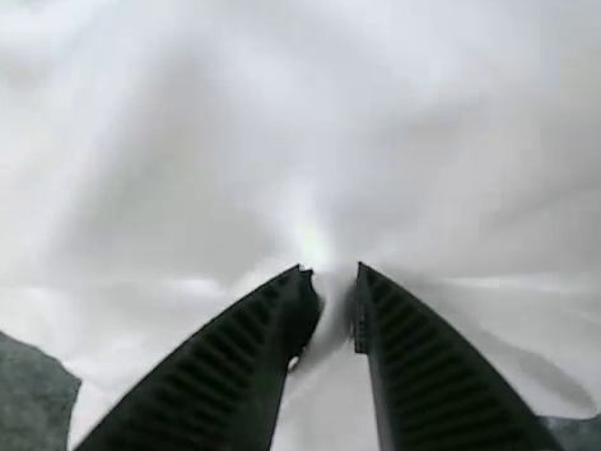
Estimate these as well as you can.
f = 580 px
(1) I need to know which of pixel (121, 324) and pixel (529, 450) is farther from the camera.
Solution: Pixel (121, 324)
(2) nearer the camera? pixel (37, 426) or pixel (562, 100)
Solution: Pixel (562, 100)
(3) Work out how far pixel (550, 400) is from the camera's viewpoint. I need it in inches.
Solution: Roughly 5.5 inches
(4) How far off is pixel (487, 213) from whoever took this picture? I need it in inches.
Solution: Roughly 5.1 inches
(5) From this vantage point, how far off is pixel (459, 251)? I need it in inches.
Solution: Roughly 5.3 inches
